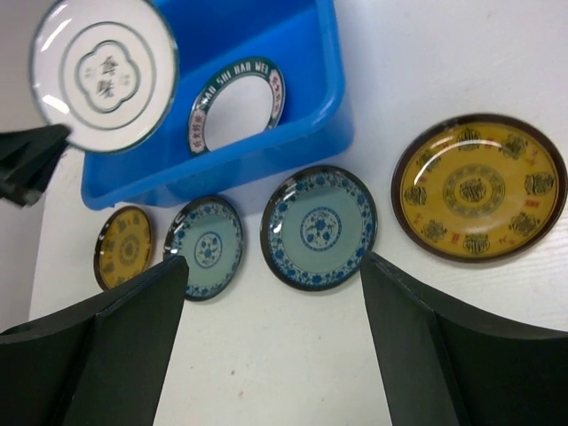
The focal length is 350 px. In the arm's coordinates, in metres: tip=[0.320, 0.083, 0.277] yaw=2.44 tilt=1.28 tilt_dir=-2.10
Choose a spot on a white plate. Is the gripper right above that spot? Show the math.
White plate: at (103, 73)
Where the gripper would land: (409, 308)
Gap right in the picture ≈ -0.256 m
Gap up in the picture ≈ 0.259 m
Picture right, in the arm's axes = (cos(yaw), sin(yaw)) = (cos(2.44), sin(2.44)) = (-0.764, 0.645)
Picture up, in the arm's axes = (-sin(yaw), cos(yaw)) = (-0.645, -0.764)
Move = gap right * picture right + gap up * picture up = -0.256 * (-0.764, 0.645) + 0.259 * (-0.645, -0.764) = (0.029, -0.363) m
Goal = tip + move = (0.320, 0.083) + (0.029, -0.363) = (0.349, -0.280) m
Distance to move = sqrt(0.029^2 + (-0.363)^2) = 0.364 m
Lined up (within 0.02 m)? 0.364 >= 0.02, so no
